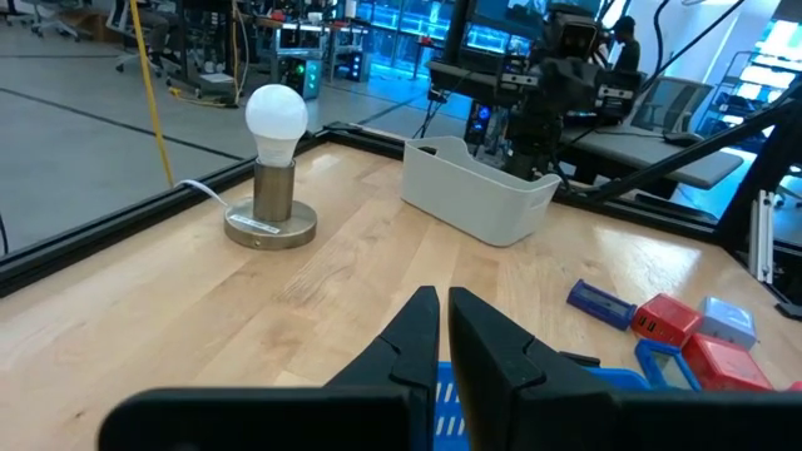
Q: Lateral offset direction of the red block at (x=722, y=365) relative to the TCP: left or right?
A: left
B: right
A: B: right
Q: In the approach direction, what's the distance between the fingertips and the basket at (x=489, y=202)?
A: 21 cm
B: 39 cm
A: B: 39 cm
Q: Does reaching the basket at (x=489, y=202) mean moving the hand left or right?
A: left
B: right
A: B: right
